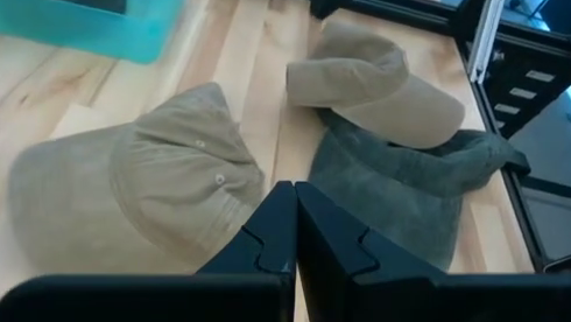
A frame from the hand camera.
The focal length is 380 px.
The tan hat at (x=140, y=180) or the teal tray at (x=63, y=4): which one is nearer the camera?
The tan hat is in front.
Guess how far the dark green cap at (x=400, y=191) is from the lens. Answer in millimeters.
Roughly 351 millimeters from the viewpoint.
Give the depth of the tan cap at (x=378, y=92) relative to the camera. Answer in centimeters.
40.0 centimeters or so.
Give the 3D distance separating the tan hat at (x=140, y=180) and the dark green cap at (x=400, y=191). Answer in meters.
Somewhere around 0.231 meters.
